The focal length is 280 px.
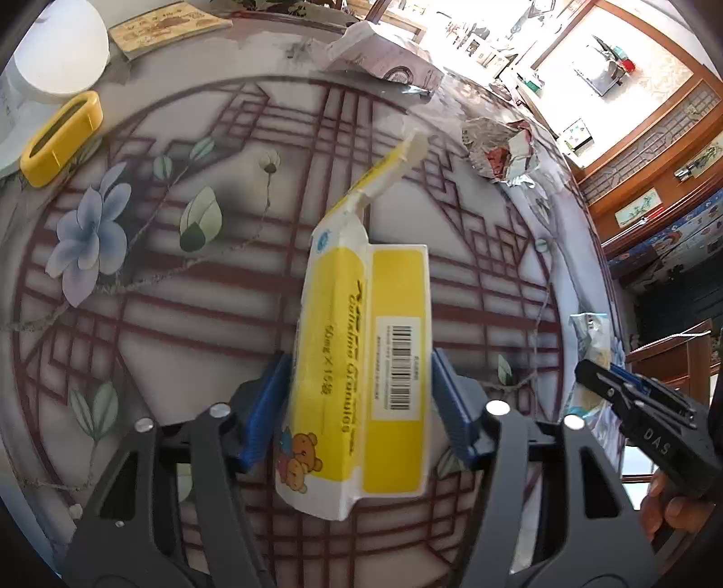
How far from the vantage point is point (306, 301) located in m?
0.10

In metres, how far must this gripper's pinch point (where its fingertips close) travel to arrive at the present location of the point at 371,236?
0.07

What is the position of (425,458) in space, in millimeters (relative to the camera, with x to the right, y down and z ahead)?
(27, 70, 93)

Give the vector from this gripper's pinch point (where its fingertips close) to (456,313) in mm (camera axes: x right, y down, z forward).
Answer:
(63, -16, 41)

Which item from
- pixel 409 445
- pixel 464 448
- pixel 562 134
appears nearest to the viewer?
pixel 464 448

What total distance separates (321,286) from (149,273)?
9.6cm

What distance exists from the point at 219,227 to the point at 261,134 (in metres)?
0.08

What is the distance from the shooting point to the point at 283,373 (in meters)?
0.10

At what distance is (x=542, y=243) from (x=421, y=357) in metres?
0.23

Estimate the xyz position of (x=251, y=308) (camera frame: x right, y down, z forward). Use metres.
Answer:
(-0.053, 0.012, 0.129)

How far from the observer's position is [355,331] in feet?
0.32

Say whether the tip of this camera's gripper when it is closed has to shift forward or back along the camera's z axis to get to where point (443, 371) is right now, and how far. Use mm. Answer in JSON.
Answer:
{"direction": "back", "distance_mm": 31}

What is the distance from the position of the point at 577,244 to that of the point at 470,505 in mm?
340

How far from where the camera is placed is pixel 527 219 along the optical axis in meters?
0.25

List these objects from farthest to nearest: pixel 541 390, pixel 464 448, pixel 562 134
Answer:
pixel 562 134 → pixel 541 390 → pixel 464 448

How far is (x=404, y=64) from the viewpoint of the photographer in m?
0.23

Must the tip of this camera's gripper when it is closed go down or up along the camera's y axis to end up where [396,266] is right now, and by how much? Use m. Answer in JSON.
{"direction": "up", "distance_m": 0.043}

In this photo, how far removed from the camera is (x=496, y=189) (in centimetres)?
24.5

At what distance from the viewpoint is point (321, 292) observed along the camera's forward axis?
0.327ft

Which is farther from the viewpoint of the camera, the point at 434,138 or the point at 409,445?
the point at 434,138

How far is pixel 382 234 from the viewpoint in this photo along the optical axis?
17.2 cm

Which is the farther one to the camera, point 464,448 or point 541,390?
point 541,390

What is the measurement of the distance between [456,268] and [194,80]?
28.1cm

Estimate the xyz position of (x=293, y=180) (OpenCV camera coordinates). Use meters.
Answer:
(-0.042, -0.065, 0.164)

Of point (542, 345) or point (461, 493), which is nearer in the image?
point (461, 493)

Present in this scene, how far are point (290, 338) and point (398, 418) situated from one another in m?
0.06

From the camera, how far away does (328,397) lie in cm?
8.5
